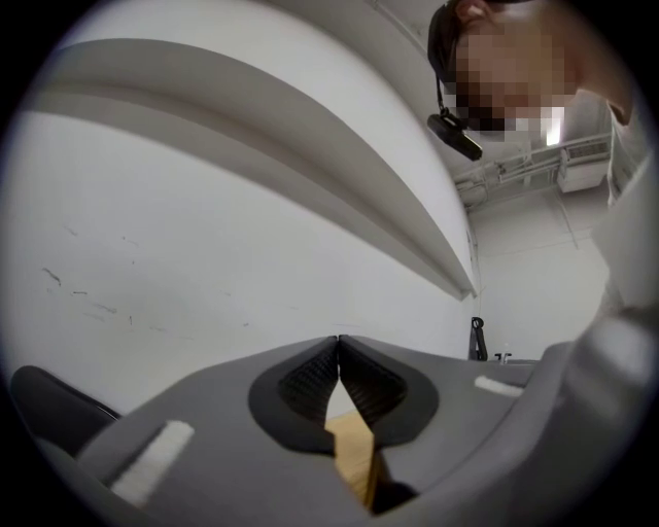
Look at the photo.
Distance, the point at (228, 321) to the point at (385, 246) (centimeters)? ~57.7 centimeters
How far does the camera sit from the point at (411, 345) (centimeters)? Looks like 64.7 centimeters.
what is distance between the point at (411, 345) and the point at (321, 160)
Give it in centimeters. It's about 84.9 centimeters.
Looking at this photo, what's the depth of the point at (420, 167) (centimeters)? Maybe 62.6 centimeters.
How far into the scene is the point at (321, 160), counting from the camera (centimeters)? I'd estimate 40.6 centimeters.
